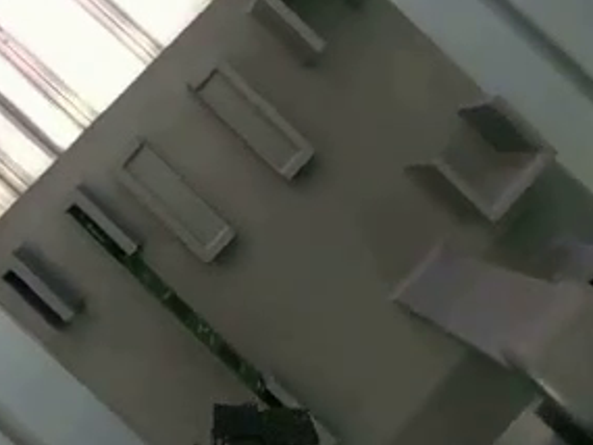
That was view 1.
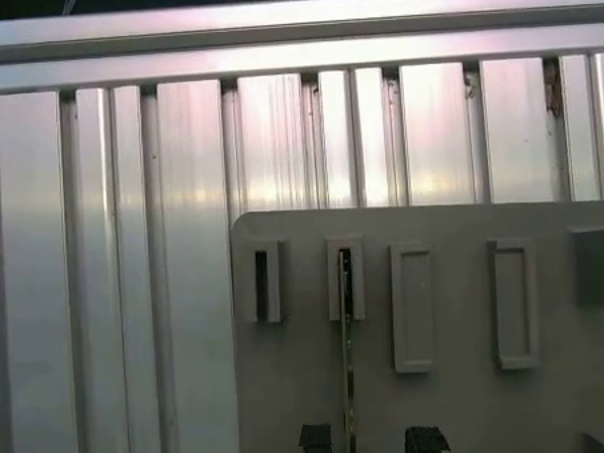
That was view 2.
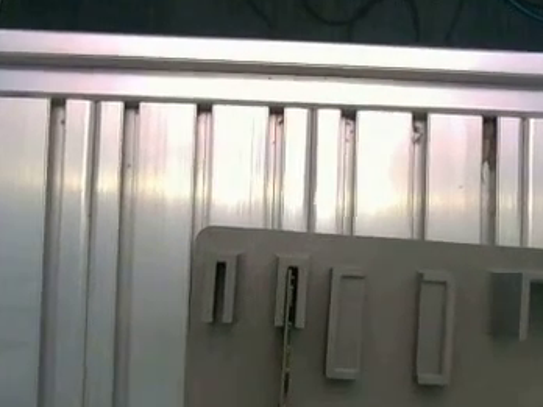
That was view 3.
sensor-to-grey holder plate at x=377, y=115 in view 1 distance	354 mm
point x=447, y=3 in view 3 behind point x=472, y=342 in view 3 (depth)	876 mm
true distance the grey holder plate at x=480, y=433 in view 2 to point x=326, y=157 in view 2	149 mm
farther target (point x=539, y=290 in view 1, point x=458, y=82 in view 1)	Point x=458, y=82 in view 1
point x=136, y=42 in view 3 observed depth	349 mm
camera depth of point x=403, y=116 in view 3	347 mm
